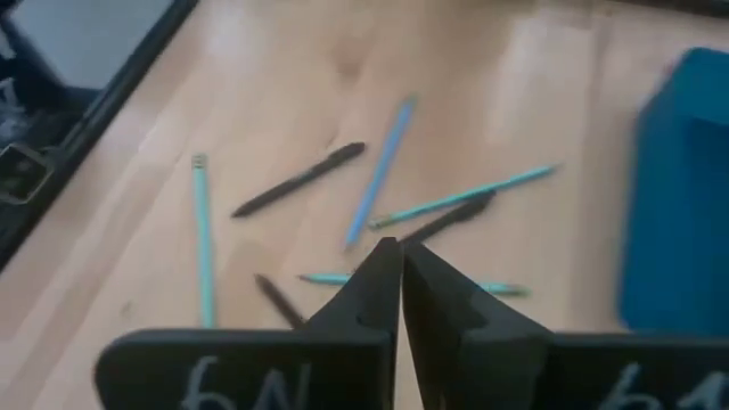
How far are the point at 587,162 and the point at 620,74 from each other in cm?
12.6

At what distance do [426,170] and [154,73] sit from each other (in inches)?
12.76

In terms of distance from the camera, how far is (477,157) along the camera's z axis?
0.355m

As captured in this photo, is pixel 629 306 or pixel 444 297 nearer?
pixel 444 297

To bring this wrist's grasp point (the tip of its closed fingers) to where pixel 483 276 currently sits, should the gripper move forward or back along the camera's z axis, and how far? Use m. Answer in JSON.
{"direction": "forward", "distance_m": 0.198}

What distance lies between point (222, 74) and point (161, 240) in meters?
0.196

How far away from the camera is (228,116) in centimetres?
38.2

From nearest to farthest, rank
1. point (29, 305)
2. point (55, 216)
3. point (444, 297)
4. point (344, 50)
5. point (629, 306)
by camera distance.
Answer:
point (444, 297), point (629, 306), point (29, 305), point (55, 216), point (344, 50)

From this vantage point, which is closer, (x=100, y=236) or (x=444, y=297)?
(x=444, y=297)

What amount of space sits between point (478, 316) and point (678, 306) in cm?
25.5

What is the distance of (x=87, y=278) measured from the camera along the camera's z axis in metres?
0.311

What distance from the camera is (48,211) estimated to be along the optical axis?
341mm

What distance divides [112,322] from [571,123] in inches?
17.95

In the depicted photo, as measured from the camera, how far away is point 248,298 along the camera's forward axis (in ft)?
0.989

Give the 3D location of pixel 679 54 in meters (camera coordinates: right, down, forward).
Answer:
(0.348, -0.163, 0.402)

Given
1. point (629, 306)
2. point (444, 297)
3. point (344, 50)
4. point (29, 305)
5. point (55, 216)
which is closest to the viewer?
point (444, 297)

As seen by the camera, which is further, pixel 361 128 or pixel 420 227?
pixel 361 128

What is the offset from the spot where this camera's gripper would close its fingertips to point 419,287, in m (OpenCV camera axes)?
(0.001, 0.000, -0.029)

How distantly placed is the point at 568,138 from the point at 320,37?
0.292m

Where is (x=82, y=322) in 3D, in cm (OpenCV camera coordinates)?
(-22.9, 9.8, 29.6)

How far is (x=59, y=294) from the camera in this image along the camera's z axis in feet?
1.005

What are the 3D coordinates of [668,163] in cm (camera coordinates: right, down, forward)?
(23.5, -3.0, 28.1)

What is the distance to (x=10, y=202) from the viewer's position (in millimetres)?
318

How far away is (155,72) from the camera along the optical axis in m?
0.412

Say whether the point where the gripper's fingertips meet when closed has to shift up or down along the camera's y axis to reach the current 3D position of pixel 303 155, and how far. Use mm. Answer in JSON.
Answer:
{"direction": "up", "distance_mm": 64}

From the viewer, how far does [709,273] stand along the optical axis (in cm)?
30.3

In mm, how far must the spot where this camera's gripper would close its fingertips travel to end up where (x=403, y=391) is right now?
203
